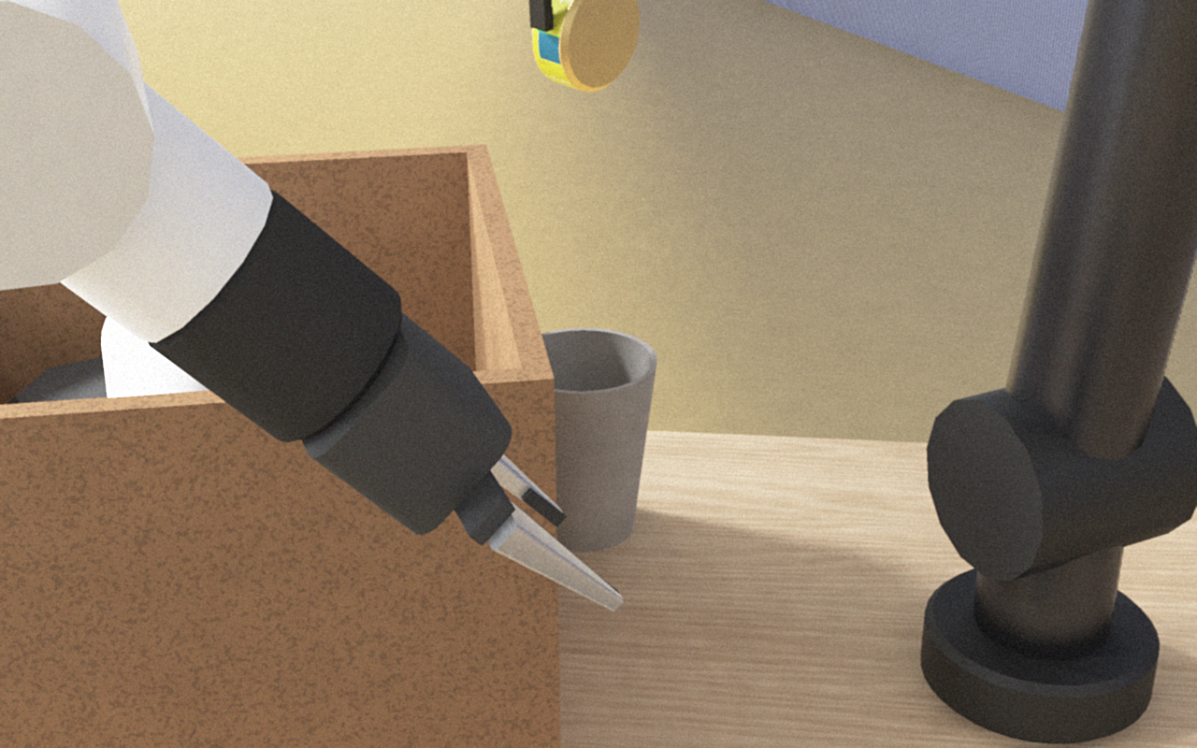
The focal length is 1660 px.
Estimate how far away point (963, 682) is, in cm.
81.4
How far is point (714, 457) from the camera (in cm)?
106.4
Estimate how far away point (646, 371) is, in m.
0.96
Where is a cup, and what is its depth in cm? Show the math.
Pixel: (598, 432)
Endpoints: (598, 329), (614, 545)
Apparent size = √((614 − 598)² + (545 − 329)²) = 217 px
True size ≈ 12.7 cm
Depth = focal length × true size ÷ apparent size = 1660 × 12.7 ÷ 217 = 97.2 cm
